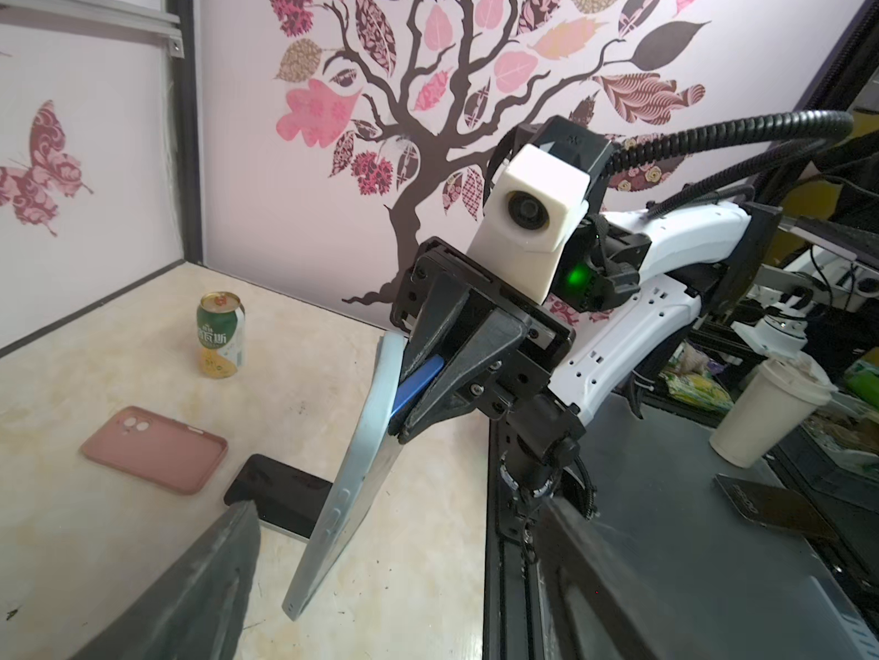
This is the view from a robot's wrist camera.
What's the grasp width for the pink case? The pink case: about 8 cm.
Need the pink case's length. Best guess, 16 cm.
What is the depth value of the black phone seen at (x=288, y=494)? The depth is 45 cm.
